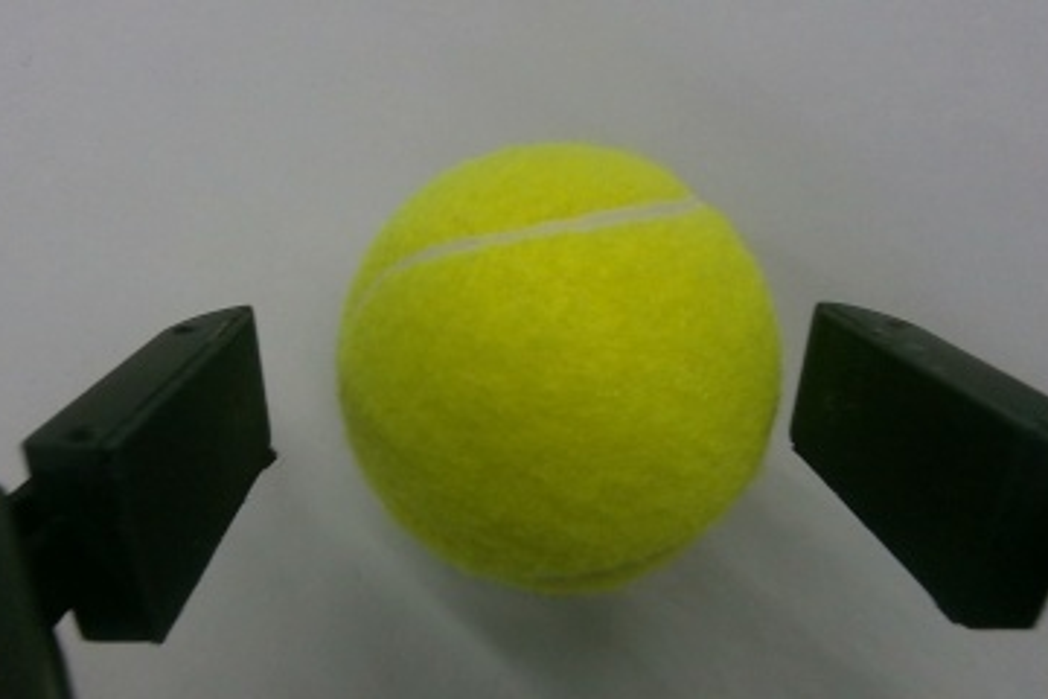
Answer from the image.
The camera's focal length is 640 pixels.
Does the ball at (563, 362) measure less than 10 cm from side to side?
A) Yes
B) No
A
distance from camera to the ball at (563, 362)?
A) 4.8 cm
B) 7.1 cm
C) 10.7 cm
B
